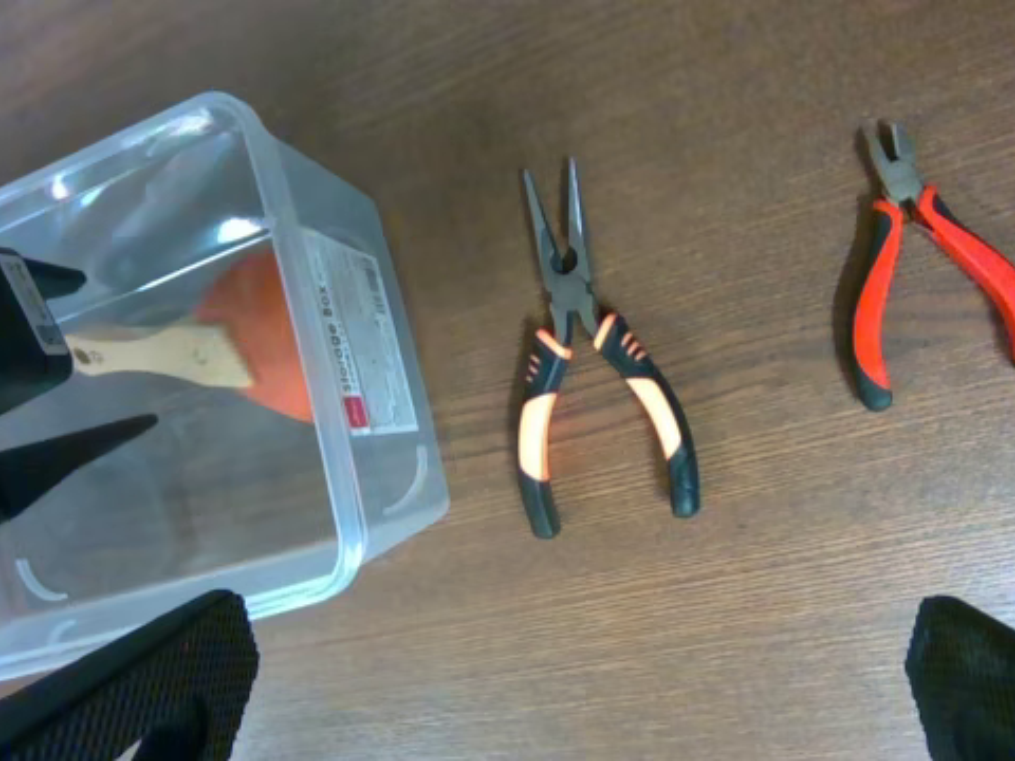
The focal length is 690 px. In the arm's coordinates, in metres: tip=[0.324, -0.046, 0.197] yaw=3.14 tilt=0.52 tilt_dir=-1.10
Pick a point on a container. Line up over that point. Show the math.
Container: at (250, 499)
Going straight down, the gripper lands at: (702, 475)
Gap right in the picture: about -0.233 m
Gap up in the picture: about -0.021 m
Picture right, in the arm's axes = (cos(yaw), sin(yaw)) = (cos(3.14), sin(3.14)) = (-1.000, 0.002)
Picture up, in the arm's axes = (-sin(yaw), cos(yaw)) = (-0.002, -1.000)
Move = gap right * picture right + gap up * picture up = -0.233 * (-1.000, 0.002) + (-0.021) * (-0.002, -1.000) = (0.233, 0.021) m
New position = tip + move = (0.324, -0.046) + (0.233, 0.021) = (0.557, -0.025) m
Length of the move = sqrt(0.233^2 + 0.021^2) = 0.234 m
Lined up before moving (within 0.02 m)? 0.234 >= 0.02, so no
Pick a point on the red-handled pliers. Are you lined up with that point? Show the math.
Red-handled pliers: at (982, 263)
Going straight down, the gripper lands at: (702, 475)
Gap right in the picture: about 0.105 m
Gap up in the picture: about 0.083 m
Picture right, in the arm's axes = (cos(yaw), sin(yaw)) = (cos(3.14), sin(3.14)) = (-1.000, 0.002)
Picture up, in the arm's axes = (-sin(yaw), cos(yaw)) = (-0.002, -1.000)
Move = gap right * picture right + gap up * picture up = 0.105 * (-1.000, 0.002) + 0.083 * (-0.002, -1.000) = (-0.105, -0.083) m
New position = tip + move = (0.324, -0.046) + (-0.105, -0.083) = (0.219, -0.129) m
Length of the move = sqrt((-0.105)^2 + (-0.083)^2) = 0.134 m
Lined up (within 0.02 m)? 0.134 >= 0.02, so no
